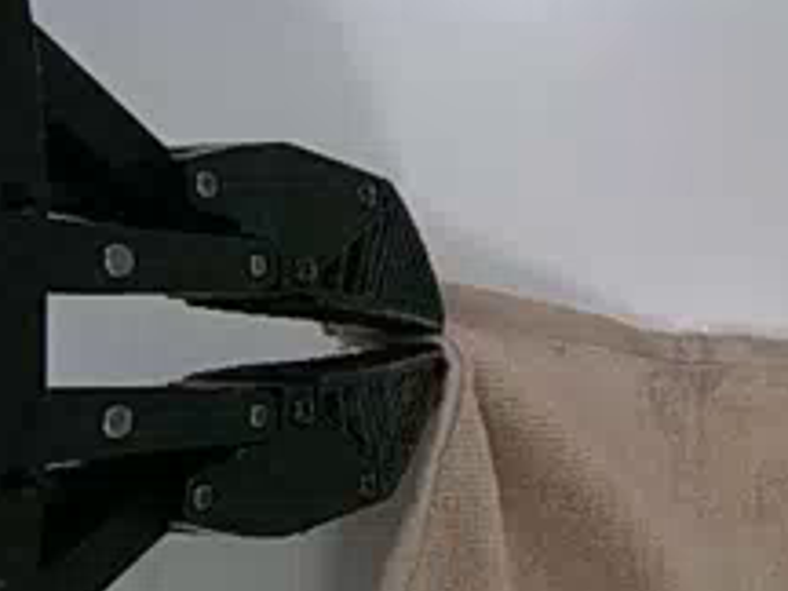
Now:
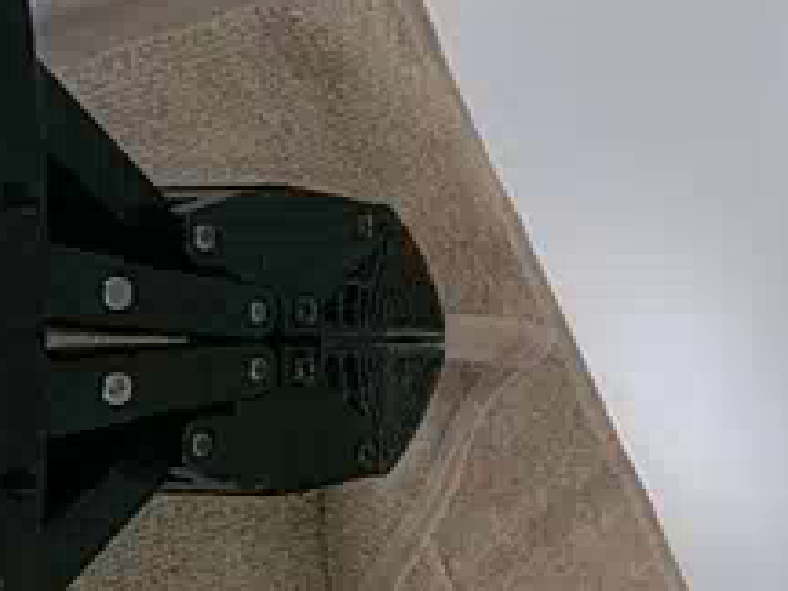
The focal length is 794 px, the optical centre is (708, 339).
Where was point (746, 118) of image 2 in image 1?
out of view
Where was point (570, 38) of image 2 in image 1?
out of view
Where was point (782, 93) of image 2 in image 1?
out of view
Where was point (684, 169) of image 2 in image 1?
out of view
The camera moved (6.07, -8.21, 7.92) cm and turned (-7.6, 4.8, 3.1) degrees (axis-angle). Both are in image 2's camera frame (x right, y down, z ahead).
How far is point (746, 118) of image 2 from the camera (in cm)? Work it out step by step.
In image 1: out of view, so can't triangulate
Estimated depth: about 36.5 cm
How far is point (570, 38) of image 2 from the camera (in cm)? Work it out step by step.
In image 1: out of view, so can't triangulate
Estimated depth: about 29.0 cm
